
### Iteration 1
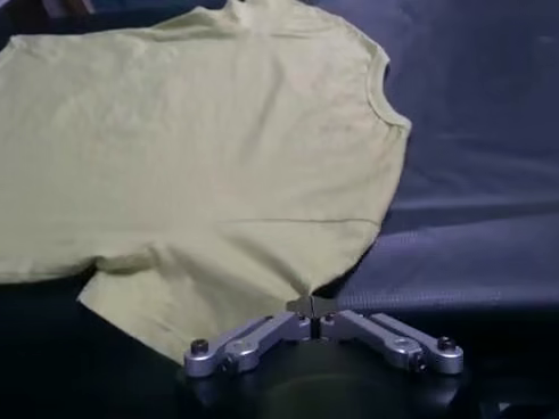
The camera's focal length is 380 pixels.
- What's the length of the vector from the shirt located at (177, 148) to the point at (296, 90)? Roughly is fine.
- ~0.15 m
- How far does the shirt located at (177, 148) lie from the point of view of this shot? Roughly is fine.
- ~0.39 m

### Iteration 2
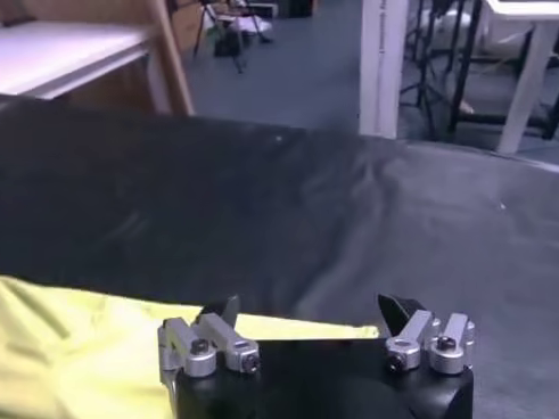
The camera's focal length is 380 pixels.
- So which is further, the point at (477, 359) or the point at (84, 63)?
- The point at (84, 63)
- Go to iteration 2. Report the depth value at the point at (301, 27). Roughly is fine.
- ~4.21 m

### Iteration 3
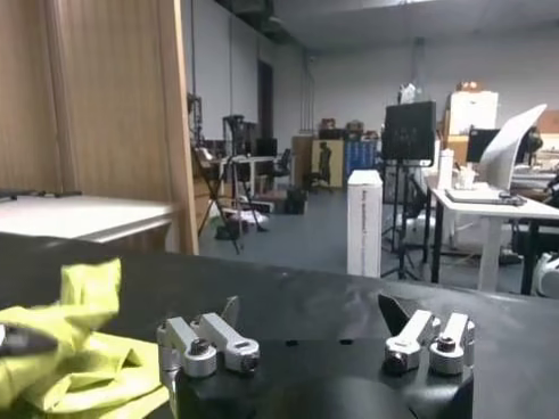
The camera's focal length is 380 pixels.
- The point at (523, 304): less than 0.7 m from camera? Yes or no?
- Yes
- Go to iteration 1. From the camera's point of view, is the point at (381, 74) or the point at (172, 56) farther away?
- The point at (172, 56)
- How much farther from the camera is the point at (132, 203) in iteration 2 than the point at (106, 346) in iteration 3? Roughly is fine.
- 0.06 m
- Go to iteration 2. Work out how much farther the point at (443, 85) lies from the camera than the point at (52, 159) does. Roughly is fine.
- ~2.14 m
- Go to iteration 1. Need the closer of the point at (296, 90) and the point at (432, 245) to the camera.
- The point at (432, 245)
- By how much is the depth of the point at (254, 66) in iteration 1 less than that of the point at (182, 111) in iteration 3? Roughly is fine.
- 0.76 m
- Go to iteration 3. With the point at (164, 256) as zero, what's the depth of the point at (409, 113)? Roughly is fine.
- ~1.37 m
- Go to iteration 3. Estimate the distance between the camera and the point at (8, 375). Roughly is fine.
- ~0.27 m
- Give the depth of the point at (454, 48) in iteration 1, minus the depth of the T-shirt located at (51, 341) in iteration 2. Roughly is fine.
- 0.18 m
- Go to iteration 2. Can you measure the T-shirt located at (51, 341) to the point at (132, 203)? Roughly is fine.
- ~0.18 m
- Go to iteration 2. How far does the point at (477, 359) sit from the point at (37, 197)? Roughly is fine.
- ~0.49 m
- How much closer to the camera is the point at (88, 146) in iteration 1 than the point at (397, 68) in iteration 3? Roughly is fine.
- 7.17 m
